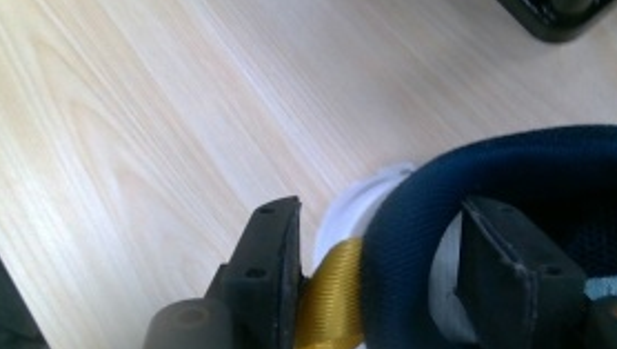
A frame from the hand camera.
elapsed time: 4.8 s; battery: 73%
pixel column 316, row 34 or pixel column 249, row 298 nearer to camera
pixel column 249, row 298
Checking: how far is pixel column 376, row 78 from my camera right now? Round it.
around 20 centimetres
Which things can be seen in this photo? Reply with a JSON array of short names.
["shoe", "gripper fingers", "wooden surface", "black object at the top right"]
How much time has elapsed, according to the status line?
The elapsed time is 4.8 s.
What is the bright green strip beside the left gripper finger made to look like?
It's golden yellow, not green, and looks like woven fabric.
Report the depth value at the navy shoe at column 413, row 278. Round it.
around 9 centimetres
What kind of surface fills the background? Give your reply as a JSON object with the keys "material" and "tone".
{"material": "wood or wood-look", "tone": "light"}
